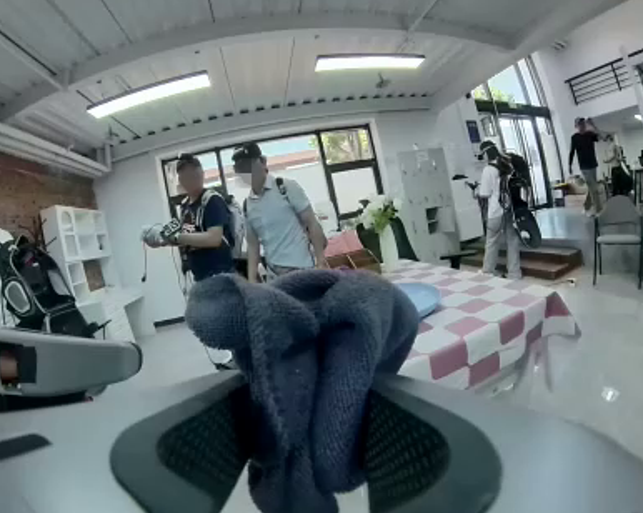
1. The surface at column 475, row 373 and the surface at column 307, row 164: distance in inches? Leave out the unit.
153.3
2. The surface at column 202, row 350 and the surface at column 322, row 397: distance in inches? Leave out the unit.
116.0
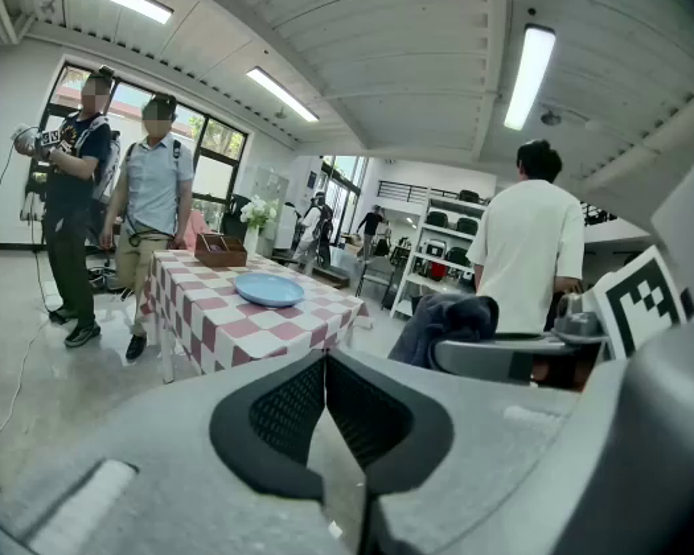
3. The surface at column 501, row 160 and the surface at column 357, row 405: distance in inches? Leave out the unit.
154.4
4. The surface at column 321, row 128 and the surface at column 243, row 231: distance in inches? Leave out the unit.
124.1
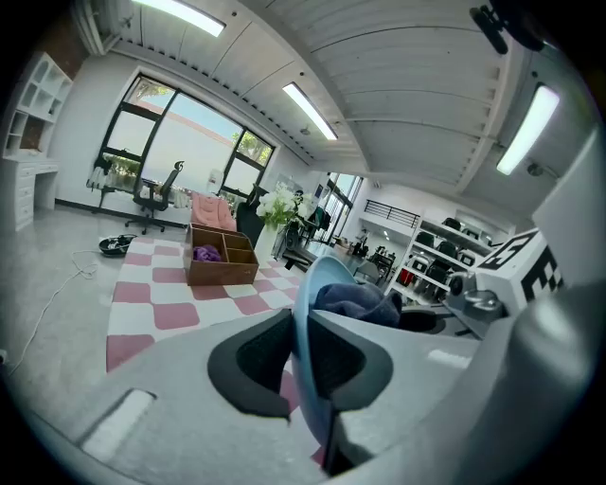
5. The surface at column 207, row 174 and the surface at column 216, row 172: distance in inches? Leave out the unit.
16.0
6. The surface at column 220, row 127 and the surface at column 403, row 149: distance in inches? Leave out the unit.
139.5
